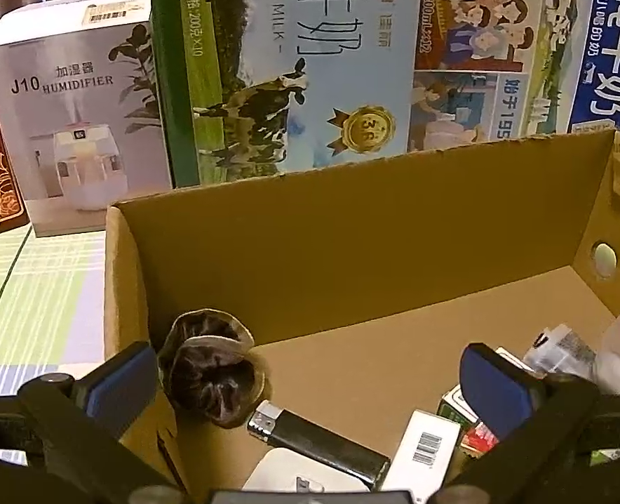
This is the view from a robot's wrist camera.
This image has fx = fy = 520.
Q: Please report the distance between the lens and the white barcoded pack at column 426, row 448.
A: 9.6in.
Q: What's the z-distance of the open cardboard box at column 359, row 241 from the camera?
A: 12.1in.
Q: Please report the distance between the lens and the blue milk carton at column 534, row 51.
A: 17.2in.
